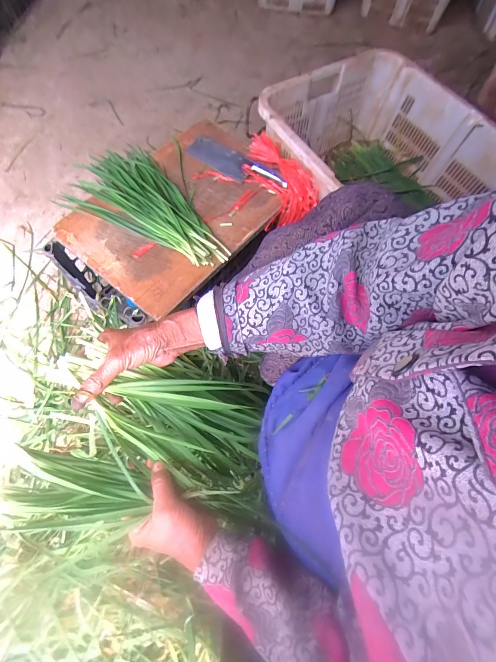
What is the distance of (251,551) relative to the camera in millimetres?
348

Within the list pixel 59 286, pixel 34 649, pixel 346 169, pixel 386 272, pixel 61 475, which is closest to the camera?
pixel 386 272

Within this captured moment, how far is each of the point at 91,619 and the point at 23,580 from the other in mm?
130

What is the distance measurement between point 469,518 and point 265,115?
0.916 metres

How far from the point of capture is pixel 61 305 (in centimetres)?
94.0

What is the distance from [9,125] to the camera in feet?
4.255

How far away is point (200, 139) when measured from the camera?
821 mm

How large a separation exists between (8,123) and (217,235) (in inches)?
50.31

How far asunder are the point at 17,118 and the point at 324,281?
5.498ft

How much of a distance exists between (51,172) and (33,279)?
0.480 metres

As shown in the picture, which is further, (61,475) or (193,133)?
(193,133)

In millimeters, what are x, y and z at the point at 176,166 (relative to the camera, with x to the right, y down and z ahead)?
(-183, -420, 796)

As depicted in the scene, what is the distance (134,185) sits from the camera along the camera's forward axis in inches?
28.64

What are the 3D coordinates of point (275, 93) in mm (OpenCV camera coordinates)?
(74, -629, 823)

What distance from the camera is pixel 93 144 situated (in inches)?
48.99

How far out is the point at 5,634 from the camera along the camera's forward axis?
1.536 feet

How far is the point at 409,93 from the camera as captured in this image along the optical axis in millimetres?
903

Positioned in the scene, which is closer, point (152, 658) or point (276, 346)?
point (276, 346)

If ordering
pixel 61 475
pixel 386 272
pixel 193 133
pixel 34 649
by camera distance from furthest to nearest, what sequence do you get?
pixel 193 133
pixel 34 649
pixel 61 475
pixel 386 272

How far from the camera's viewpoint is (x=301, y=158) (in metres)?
0.739

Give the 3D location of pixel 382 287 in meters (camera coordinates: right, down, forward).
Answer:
(0.123, -0.039, 0.285)

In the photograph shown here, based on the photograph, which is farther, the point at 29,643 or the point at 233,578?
the point at 29,643

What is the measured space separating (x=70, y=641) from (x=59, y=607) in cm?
4.6
